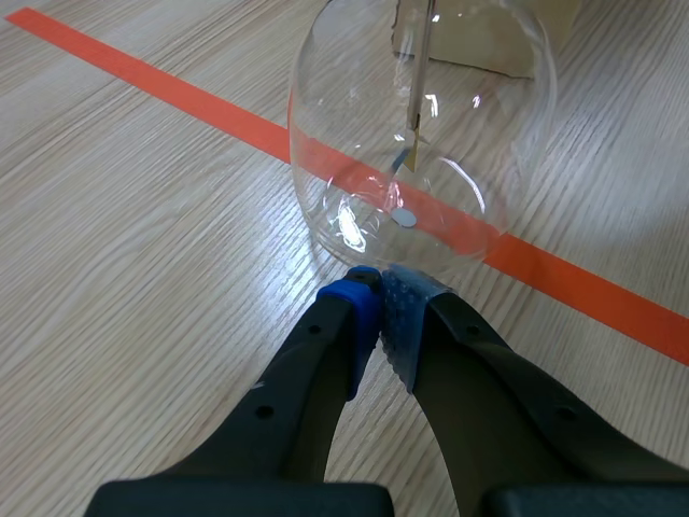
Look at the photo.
Question: Measured from the camera, is the surface at (557,425) farther than the surface at (299,259)?
Answer: No.

Question: From the viewpoint of this shot, is the surface at (237,232) under 90mm away?
Answer: No.

Question: Distance of the surface at (412,353) from the lens?
Answer: 127mm.

Question: Would you say the surface at (74,327) or the surface at (278,418) is farther from the camera?
Answer: The surface at (74,327).

